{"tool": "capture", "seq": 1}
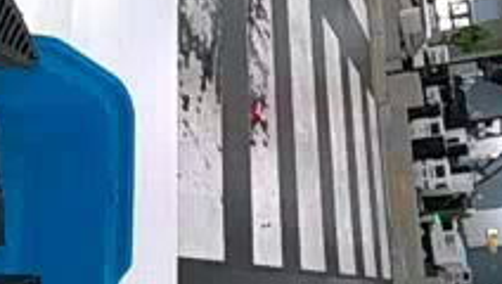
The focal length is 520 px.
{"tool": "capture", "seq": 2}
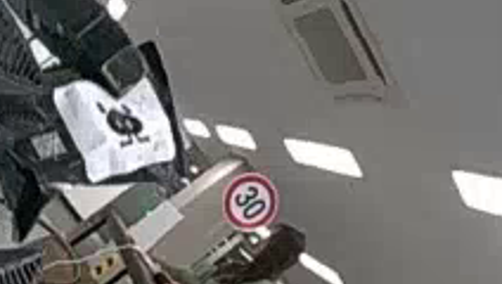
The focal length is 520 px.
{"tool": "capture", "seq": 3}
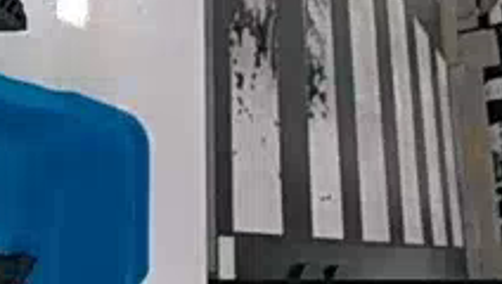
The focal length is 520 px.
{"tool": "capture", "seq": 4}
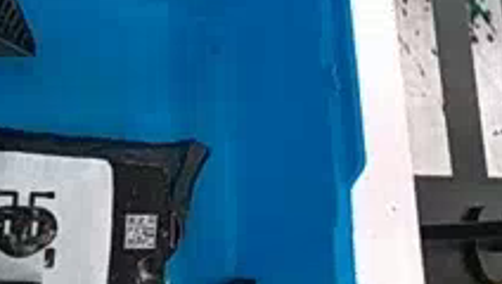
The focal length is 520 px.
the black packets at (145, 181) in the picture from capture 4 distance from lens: 0.22 m.
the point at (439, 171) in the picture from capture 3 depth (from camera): 5.43 m.
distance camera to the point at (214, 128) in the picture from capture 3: 1.97 m.
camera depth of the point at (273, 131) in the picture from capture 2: 5.05 m.
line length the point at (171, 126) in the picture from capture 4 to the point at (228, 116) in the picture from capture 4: 0.03 m.
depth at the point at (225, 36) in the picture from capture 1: 2.63 m.
